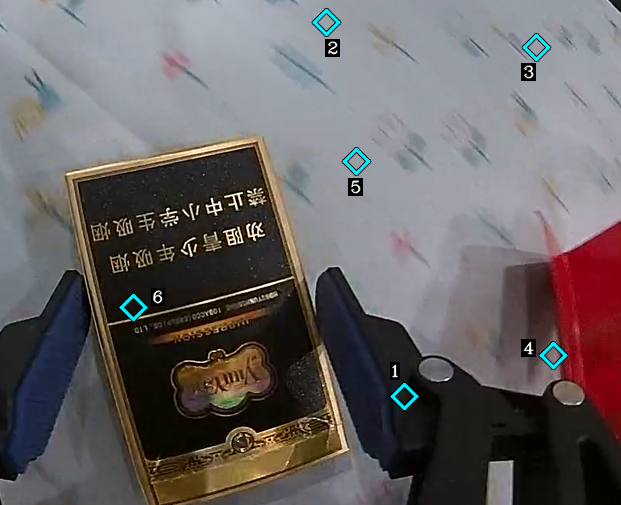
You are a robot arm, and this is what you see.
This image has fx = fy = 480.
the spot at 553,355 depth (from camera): 18 cm
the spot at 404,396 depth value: 8 cm
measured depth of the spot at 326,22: 17 cm
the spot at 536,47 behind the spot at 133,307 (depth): 9 cm
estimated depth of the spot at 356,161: 16 cm
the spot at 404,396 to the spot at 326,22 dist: 14 cm
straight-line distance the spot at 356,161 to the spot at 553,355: 12 cm
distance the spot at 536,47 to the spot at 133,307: 22 cm
